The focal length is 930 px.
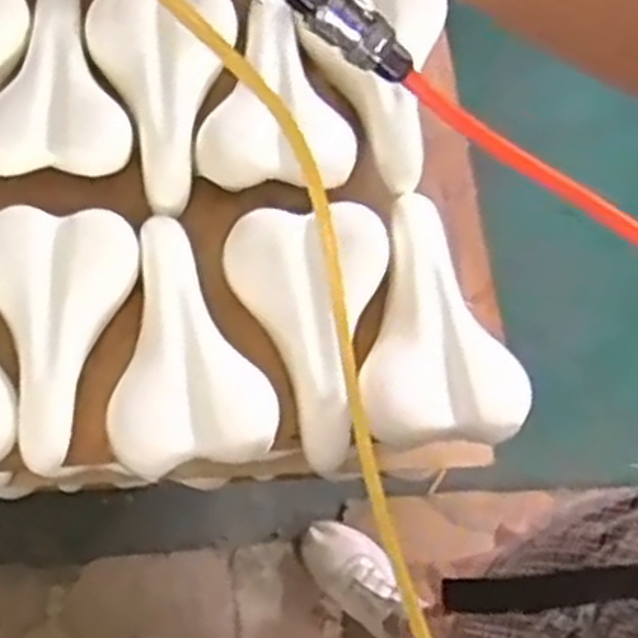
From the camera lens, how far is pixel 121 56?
929 millimetres

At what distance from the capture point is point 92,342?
0.902 metres

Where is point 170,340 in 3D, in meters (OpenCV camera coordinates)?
(-0.141, 0.020, 0.861)

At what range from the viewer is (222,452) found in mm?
867

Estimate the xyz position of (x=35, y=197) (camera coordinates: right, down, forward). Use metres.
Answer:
(-0.295, -0.127, 0.932)

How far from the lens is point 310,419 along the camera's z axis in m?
0.919

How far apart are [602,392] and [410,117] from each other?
544 mm

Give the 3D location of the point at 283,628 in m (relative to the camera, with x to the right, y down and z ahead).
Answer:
(-0.050, 0.398, 1.216)

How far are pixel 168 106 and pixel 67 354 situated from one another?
0.270 meters

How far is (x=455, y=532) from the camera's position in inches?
50.70

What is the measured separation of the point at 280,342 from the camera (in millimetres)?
930

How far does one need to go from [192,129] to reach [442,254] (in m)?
0.281

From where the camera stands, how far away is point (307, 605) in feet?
4.044

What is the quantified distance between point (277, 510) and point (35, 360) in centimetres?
49.5

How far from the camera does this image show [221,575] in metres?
1.203

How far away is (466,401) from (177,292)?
287 millimetres

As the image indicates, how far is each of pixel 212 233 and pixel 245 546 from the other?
1.587 feet

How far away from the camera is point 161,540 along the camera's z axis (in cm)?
125.0
